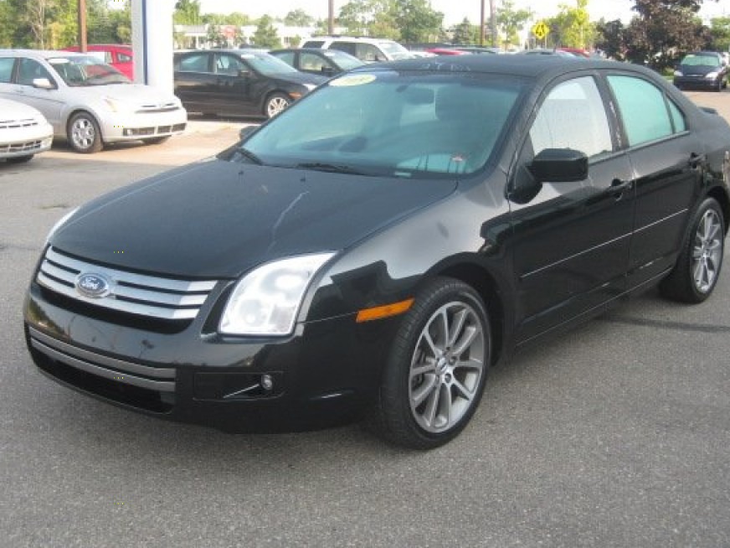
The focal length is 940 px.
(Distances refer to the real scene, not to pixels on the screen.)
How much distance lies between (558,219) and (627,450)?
1.12 m

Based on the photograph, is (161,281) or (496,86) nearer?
(161,281)

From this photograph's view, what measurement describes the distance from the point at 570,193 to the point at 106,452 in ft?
7.79

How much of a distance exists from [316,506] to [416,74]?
2.46 m

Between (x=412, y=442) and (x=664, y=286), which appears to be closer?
(x=412, y=442)

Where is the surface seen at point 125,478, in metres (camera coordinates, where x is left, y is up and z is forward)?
(0.90, -0.77, 3.54)

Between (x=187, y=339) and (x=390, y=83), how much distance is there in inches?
83.7

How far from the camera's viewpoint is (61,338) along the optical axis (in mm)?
3624

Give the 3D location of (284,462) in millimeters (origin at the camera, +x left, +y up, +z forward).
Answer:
(317, -741, 3702)

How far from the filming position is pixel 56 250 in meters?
3.88

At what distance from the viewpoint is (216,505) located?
3.35 meters

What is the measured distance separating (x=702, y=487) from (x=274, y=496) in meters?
1.59

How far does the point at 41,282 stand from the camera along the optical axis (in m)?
3.88

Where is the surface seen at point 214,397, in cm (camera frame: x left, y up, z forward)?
(53, -43, 333)

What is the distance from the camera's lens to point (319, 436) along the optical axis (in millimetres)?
3941

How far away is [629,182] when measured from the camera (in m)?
4.88

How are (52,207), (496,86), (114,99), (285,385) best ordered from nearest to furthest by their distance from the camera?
(285,385) → (496,86) → (52,207) → (114,99)

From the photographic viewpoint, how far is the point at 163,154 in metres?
14.1

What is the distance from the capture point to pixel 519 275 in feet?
13.5

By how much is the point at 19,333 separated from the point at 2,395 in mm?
956

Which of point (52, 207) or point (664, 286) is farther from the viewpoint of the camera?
point (52, 207)

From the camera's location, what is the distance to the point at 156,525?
321cm

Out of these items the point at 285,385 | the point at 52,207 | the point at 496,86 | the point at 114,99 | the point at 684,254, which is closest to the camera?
the point at 285,385
